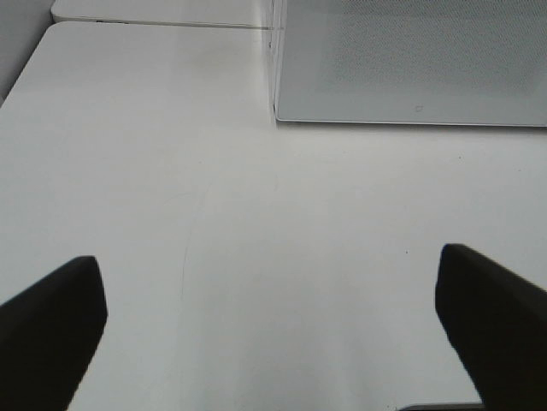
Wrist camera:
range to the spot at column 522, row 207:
47.4cm.
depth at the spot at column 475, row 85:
50.0cm.
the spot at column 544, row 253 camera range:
43.5cm.
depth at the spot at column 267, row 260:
41.1cm.
